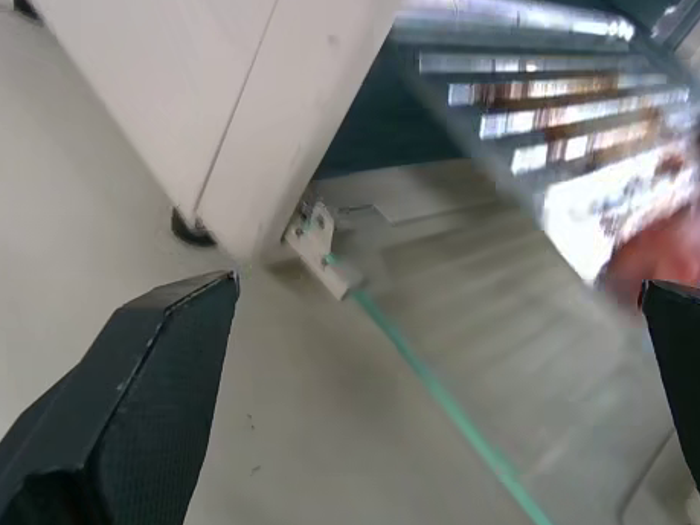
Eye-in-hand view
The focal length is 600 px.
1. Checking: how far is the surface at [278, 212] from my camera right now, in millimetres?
161 mm
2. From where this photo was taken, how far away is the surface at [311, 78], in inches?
5.3 in
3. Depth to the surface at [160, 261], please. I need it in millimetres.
190 mm
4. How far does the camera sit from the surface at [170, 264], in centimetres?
19.0 cm
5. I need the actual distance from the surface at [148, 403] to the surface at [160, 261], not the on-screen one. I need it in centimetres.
12.6 cm
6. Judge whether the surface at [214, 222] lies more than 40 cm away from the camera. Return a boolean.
false
